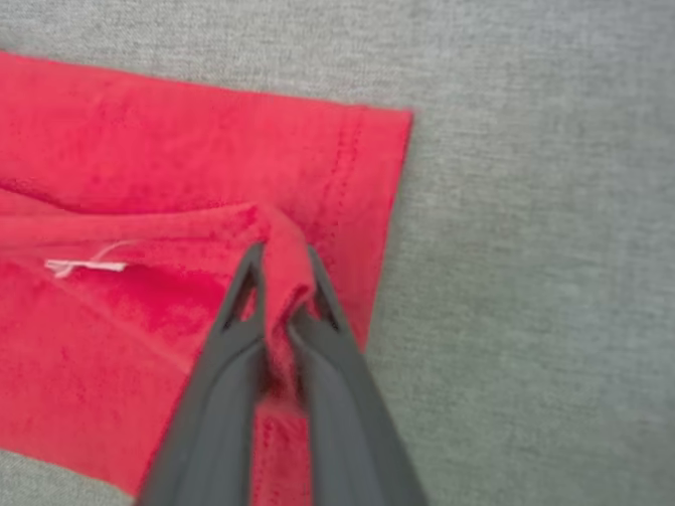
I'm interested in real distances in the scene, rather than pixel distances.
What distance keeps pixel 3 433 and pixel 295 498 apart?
10.5 centimetres

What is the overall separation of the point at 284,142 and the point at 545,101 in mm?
72

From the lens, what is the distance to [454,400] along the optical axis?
14.2cm

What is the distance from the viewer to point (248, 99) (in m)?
0.144

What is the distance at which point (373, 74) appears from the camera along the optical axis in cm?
14.3

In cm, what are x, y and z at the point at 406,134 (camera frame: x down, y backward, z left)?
(-3.3, -14.0, -1.9)

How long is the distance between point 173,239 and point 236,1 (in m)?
0.077

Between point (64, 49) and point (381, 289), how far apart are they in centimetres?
13.0

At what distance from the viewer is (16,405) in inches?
6.14

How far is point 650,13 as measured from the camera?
138 mm

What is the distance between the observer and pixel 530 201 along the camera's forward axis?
14.0 cm

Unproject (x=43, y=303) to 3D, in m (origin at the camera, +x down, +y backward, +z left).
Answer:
(0.017, -0.152, 0.096)

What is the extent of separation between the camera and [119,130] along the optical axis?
0.146 meters

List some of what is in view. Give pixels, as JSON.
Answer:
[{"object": "small white thread", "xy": [94, 263]}]

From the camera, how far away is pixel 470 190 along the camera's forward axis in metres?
0.141
